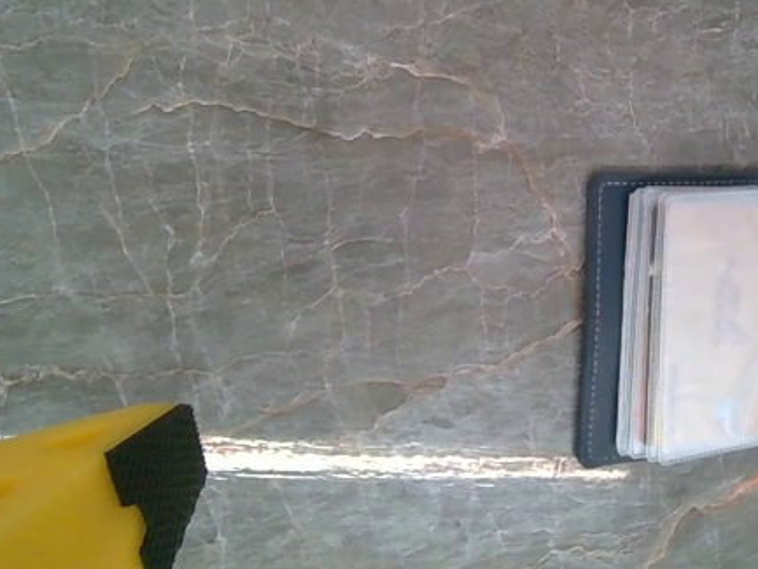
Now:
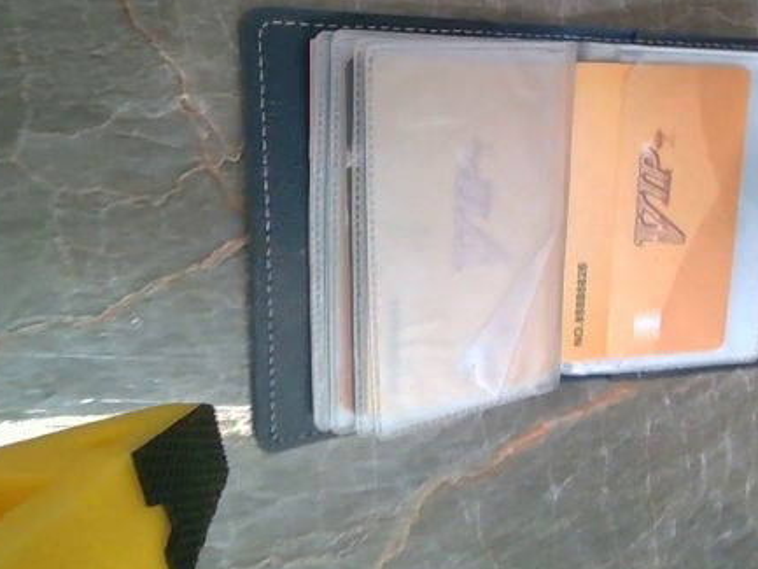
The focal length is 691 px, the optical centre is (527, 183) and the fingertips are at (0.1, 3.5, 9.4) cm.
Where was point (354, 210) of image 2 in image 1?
[653, 304]
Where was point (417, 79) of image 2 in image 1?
[695, 217]
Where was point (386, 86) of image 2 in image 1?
[675, 222]
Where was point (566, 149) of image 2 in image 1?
out of view
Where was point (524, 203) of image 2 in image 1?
out of view
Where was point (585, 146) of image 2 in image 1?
out of view
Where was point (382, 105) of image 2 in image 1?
[673, 235]
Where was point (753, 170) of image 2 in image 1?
out of view
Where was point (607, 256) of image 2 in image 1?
out of view
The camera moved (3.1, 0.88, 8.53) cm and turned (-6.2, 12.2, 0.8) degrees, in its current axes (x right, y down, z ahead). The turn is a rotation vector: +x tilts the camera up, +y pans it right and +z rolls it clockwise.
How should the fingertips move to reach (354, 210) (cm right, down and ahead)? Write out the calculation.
Match in image 1: (653, 304)
Lens distortion: small
Corrected for the turn = (653, 304) rotated by (6.2, -12.2, -0.8) degrees = (505, 226)
Shift in x = 505 - 354 = 151 px
Pixels from centre = 505 - 527 = -22 px
Depth = (focal length * move right - pixels from centre * move ahead) / shift = (691 * 3.1 - (-22) * 8.53) / 151 = (2142.1 - (-187.66)) / 151 = 2329.76 / 151 = 15.4 cm
Right of the camera = (x - centre x) * depth / focal length = (354 - 527) * 15.4 / 691 = -3.9 cm
Down from the camera = (y - centre y) * depth / focal length = (210 - 183) * 15.4 / 691 = 0.6 cm
Offset = (right, down, depth) - fingertips = (-3.9, 0.6, 15.4) - (0.1, 3.5, 9.4) = (-4.0, -2.9, 6.0) cm
Is that point where the fingertips would close? no
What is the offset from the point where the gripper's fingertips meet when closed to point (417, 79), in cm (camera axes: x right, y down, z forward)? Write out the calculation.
Match in image 1: (695, 217)
Lens distortion: small
Corrected for the turn = (695, 217) rotated by (6.2, -12.2, -0.8) degrees = (545, 141)
Shift in x = 545 - 417 = 128 px
Pixels from centre = 545 - 527 = 18 px
Depth = (focal length * move right - pixels from centre * move ahead) / shift = (691 * 3.1 - 18 * 8.53) / 128 = (2142.1 - 153.54) / 128 = 1988.56 / 128 = 15.5 cm
Right of the camera = (x - centre x) * depth / focal length = (417 - 527) * 15.5 / 691 = -2.5 cm
Down from the camera = (y - centre y) * depth / focal length = (79 - 183) * 15.5 / 691 = -2.3 cm
Offset = (right, down, depth) - fingertips = (-2.5, -2.3, 15.5) - (0.1, 3.5, 9.4) = (-2.6, -5.8, 6.1) cm
Is that point where the fingertips would close? no
